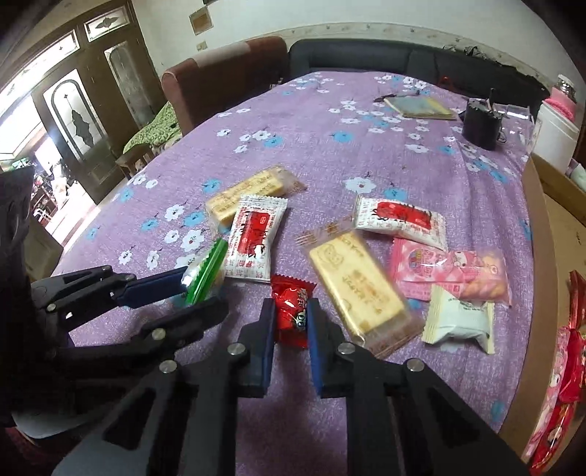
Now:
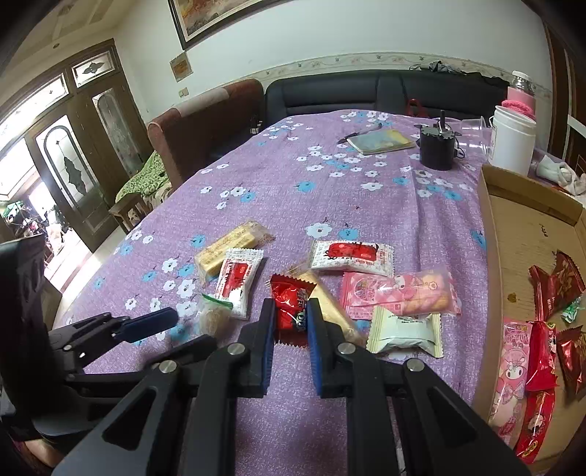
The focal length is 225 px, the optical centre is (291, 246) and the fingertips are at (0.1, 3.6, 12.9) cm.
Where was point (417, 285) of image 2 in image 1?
[478, 266]
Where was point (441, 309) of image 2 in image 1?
[496, 298]
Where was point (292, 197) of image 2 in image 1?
[327, 146]
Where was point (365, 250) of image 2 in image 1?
[418, 215]
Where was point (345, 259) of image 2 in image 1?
[399, 222]
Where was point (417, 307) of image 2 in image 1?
[475, 292]
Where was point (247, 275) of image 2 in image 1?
[269, 227]
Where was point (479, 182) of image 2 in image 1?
[525, 171]
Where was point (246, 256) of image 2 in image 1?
[266, 205]
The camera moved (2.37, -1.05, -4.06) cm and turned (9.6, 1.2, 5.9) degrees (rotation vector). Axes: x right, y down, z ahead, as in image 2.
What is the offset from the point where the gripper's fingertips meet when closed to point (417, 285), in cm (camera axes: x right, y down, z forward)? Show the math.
Same point in image 1: (478, 266)
Lens distortion: too large to triangulate
Depth by eye ~ 14.3 cm
Right of the camera ~ 9.1 cm
Down from the camera ~ 2.9 cm
From the fingertips = (right, down, depth) - fingertips = (9.1, 2.9, 14.3) - (0.1, 3.6, 12.9) = (9.0, -0.7, 1.4) cm
Between the fingers? no
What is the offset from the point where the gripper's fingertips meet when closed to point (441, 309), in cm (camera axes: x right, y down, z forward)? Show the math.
Same point in image 1: (496, 298)
Lens distortion: too large to triangulate
Depth by eye ~ 13.3 cm
Right of the camera ~ 11.0 cm
Down from the camera ~ 4.7 cm
From the fingertips = (right, down, depth) - fingertips = (11.0, 4.7, 13.3) - (0.1, 3.6, 12.9) = (10.9, 1.1, 0.4) cm
Between the fingers? no
